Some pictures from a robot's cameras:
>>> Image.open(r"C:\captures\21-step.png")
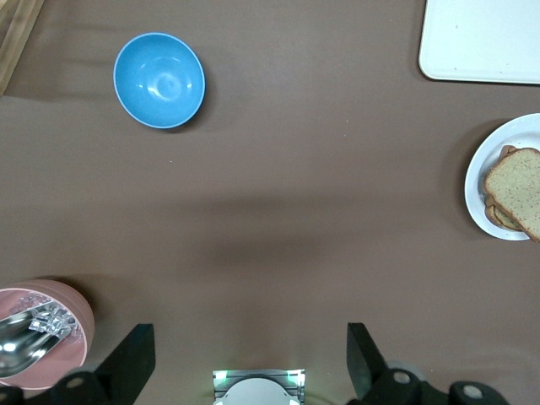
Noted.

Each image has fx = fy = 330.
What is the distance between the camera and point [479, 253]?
around 62.8 centimetres
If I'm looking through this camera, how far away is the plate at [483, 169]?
around 57.9 centimetres
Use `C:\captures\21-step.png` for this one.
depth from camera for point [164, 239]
around 60.1 centimetres
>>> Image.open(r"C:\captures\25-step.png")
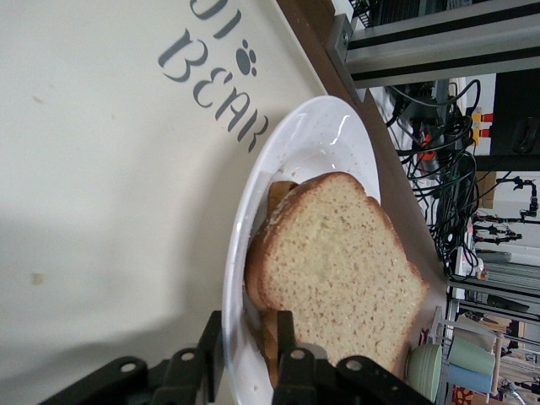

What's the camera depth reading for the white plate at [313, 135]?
around 21.3 centimetres
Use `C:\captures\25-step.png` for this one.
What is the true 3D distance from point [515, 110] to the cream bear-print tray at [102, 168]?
around 93.8 centimetres
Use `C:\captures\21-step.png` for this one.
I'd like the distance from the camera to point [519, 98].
around 55.6 centimetres
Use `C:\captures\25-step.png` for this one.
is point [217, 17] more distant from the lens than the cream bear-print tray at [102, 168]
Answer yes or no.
yes
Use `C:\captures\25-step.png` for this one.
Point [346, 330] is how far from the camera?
around 19.3 centimetres
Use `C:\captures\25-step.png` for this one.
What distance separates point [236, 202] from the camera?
around 19.8 centimetres
